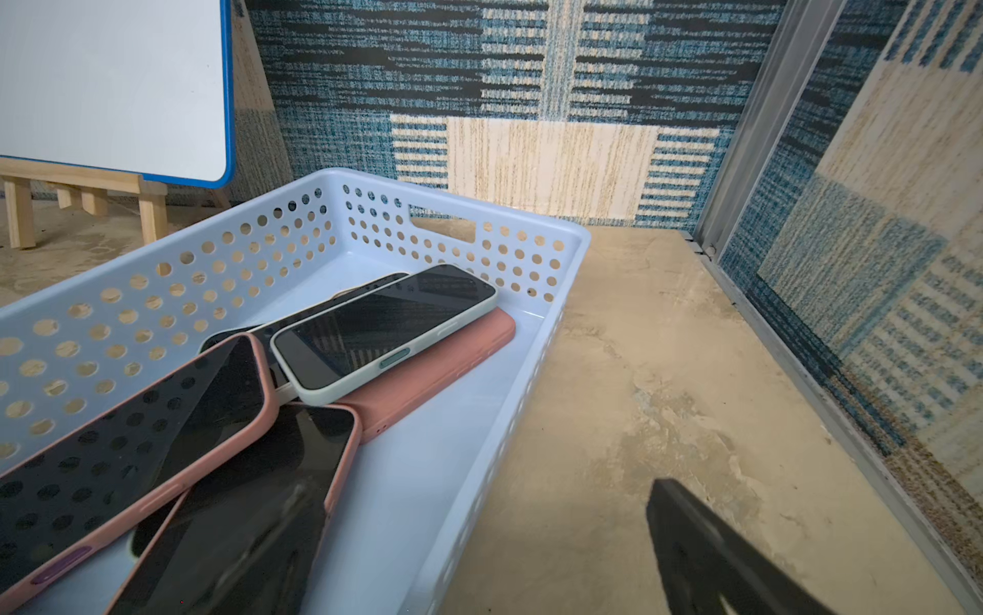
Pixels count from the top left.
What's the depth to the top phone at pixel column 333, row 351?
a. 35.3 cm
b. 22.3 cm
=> b
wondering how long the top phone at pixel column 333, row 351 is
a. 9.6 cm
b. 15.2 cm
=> b
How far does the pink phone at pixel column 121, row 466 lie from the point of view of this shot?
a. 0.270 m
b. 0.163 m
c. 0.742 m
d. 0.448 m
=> b
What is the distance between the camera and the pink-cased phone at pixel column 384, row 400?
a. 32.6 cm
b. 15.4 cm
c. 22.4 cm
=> c
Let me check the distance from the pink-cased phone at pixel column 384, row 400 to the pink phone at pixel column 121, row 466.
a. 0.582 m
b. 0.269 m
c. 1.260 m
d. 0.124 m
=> d
